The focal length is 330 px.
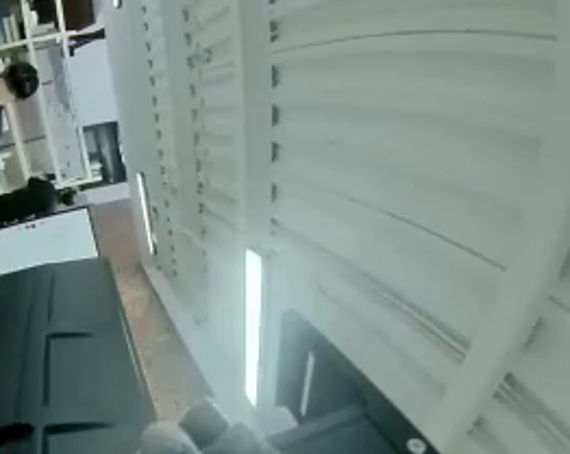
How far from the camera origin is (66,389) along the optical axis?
0.807ft

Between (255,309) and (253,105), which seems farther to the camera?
(253,105)

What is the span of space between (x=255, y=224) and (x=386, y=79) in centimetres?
131.2

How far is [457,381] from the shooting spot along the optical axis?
1124 mm

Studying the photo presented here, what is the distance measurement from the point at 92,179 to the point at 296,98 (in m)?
3.593

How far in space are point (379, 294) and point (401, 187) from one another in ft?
1.663

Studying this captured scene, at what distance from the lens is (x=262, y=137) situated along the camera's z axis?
226.4cm

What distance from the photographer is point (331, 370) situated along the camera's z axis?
19.9 centimetres

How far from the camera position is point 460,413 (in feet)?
3.638

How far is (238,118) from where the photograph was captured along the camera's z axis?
7.308 feet

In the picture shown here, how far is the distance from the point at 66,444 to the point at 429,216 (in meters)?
1.427

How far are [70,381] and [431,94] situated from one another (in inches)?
57.46

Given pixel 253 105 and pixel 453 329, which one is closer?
pixel 453 329

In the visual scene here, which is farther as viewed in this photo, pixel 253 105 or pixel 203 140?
pixel 203 140

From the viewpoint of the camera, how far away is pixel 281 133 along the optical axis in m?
2.191

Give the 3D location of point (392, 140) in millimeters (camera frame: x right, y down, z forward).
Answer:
(455, -375, 1496)

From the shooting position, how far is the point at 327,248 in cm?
196.5

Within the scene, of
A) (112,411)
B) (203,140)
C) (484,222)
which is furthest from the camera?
(203,140)

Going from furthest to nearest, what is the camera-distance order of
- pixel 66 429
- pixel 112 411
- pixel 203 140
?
pixel 203 140
pixel 112 411
pixel 66 429

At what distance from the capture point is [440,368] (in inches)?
52.25

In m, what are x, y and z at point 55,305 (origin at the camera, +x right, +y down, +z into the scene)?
(-0.326, 0.095, 0.390)

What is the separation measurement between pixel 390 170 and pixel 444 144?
28.0 centimetres

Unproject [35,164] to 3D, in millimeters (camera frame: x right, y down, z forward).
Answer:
(-3263, -1109, 3860)
